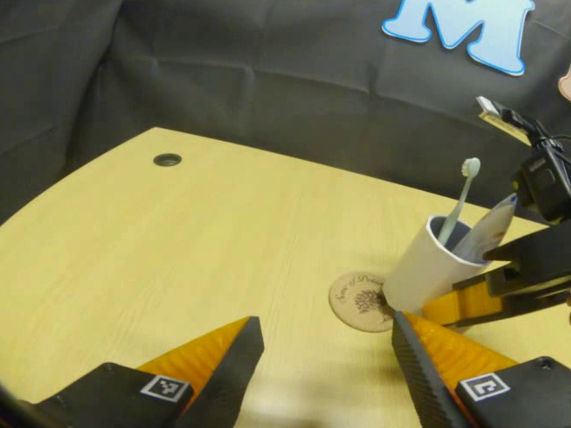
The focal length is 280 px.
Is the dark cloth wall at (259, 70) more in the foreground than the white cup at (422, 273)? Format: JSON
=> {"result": false}
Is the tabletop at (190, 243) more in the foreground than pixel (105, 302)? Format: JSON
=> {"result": false}
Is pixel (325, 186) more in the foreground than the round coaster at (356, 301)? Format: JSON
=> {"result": false}
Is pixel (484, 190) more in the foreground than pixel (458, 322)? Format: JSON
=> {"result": false}
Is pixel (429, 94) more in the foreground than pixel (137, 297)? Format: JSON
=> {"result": false}
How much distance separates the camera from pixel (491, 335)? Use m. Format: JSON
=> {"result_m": 0.274}
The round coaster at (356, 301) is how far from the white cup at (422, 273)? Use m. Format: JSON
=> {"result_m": 0.109}
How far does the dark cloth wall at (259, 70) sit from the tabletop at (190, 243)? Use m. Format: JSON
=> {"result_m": 0.573}
